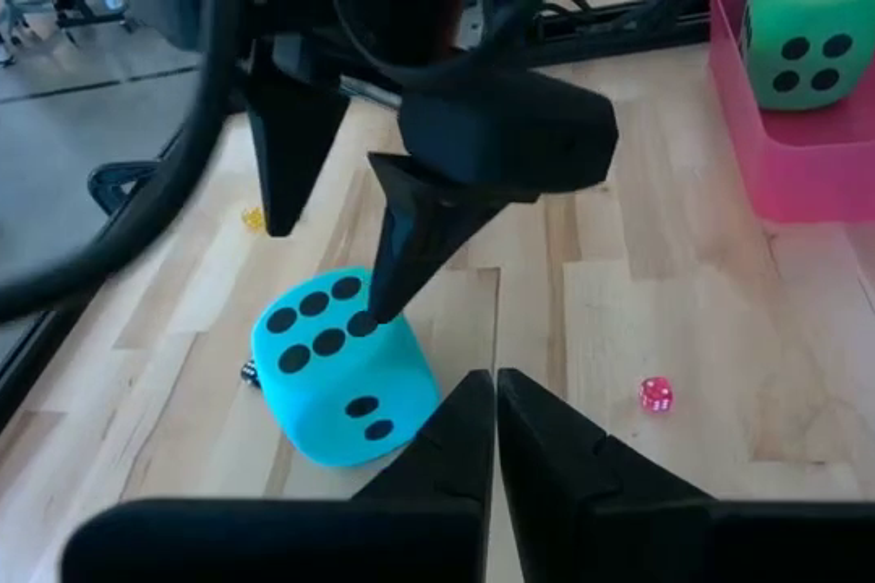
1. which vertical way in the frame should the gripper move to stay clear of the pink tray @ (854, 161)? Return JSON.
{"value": "down"}
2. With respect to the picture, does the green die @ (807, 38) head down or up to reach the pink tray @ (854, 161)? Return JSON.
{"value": "down"}
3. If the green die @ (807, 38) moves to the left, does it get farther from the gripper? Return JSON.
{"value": false}
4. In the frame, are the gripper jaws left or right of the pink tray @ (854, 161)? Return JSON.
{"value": "left"}
